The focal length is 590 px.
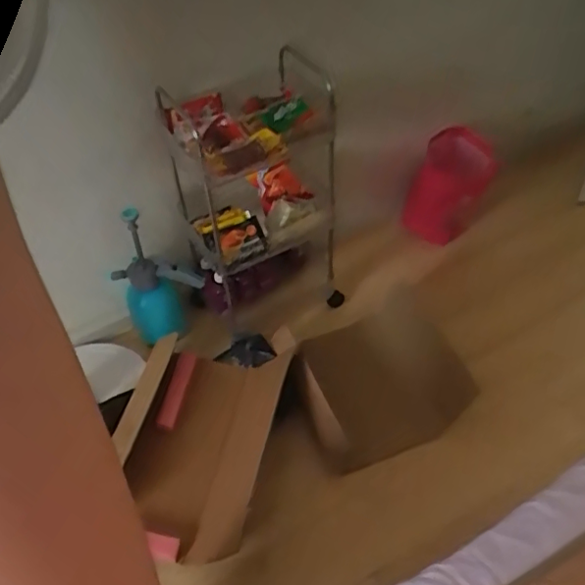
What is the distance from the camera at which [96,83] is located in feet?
3.93

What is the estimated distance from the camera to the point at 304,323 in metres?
1.68

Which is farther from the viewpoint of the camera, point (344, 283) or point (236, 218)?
point (344, 283)

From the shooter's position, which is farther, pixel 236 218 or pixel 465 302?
pixel 465 302

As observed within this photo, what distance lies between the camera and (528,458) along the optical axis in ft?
4.29

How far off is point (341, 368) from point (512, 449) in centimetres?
46.9

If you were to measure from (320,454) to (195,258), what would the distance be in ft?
1.86

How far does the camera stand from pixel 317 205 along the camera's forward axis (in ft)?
4.65

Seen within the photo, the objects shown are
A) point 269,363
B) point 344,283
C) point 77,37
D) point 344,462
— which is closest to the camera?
point 77,37

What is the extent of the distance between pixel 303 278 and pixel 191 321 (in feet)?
1.19

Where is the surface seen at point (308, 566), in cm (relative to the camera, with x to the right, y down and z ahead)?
(3.5, 58.9, 125.7)

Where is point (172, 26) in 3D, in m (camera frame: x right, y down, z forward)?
(-0.228, -0.505, 1.110)

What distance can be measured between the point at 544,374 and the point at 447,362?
0.792ft

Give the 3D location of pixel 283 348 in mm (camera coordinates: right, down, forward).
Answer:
(-23, 139, 1444)

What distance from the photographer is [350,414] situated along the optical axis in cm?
148.0

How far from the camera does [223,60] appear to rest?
4.531ft

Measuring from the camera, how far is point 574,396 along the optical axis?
1.39m

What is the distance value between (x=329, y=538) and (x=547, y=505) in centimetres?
63.8

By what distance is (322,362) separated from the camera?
1.59 metres

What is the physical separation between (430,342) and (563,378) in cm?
32.7

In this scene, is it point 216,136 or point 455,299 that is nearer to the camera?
point 216,136

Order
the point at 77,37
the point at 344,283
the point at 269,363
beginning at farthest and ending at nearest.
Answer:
the point at 344,283 > the point at 269,363 > the point at 77,37

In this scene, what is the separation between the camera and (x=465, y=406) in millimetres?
1351
